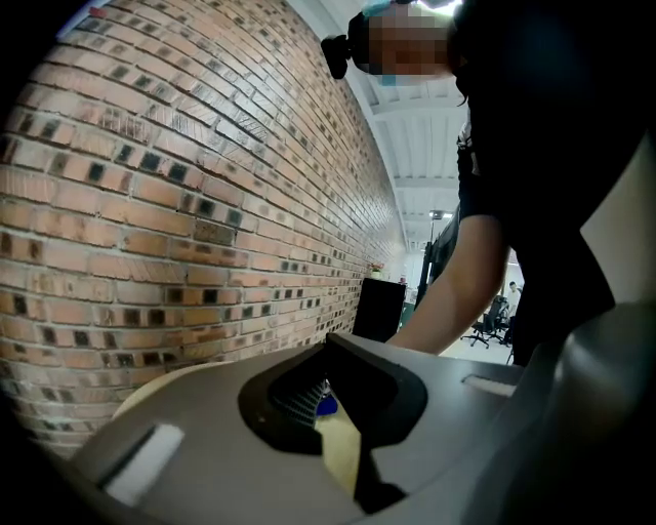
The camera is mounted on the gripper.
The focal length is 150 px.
Let me know the depth of the spot at [367, 225]. Tell me briefly.
Roughly 1474 mm from the viewpoint.
what is distance of the spot at [229, 296] to the camera
Answer in a sentence.
It's roughly 440 mm from the lens.
Which would the camera see as farther away: the spot at [249, 328] or the spot at [387, 224]? Tell me briefly.
The spot at [387, 224], by depth.
Of the two, the spot at [356, 306] and the spot at [244, 276], which is closest to the camera? Answer in a sentence.
The spot at [244, 276] is the nearer one.
